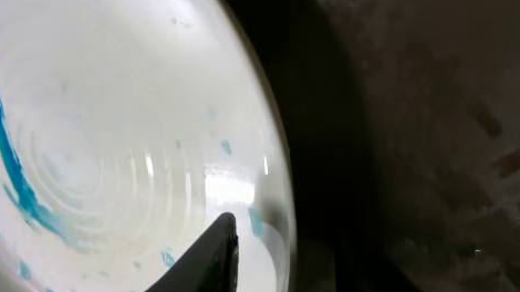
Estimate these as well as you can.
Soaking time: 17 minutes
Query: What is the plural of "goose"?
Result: Geese
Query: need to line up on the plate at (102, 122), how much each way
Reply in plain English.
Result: 6.0 centimetres to the left and 1.6 centimetres up.
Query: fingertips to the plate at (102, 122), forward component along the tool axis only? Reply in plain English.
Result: Roughly 3.0 centimetres.
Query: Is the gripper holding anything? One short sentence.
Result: The gripper doesn't seem to be holding anything; its dark fingers are apart near the rim of a white dish.
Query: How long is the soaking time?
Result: 17 minutes
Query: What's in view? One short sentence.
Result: A shiny white dish with blue-green marks, a dark brown surface, and the dark tips of a gripper.
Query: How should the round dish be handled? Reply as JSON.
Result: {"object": "white dish with blue marks", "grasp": "pinch the rim", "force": "gentle but firm", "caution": "the glossy surface may be slippery"}
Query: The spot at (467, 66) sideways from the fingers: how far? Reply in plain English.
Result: It comes to 3.8 centimetres to the right.
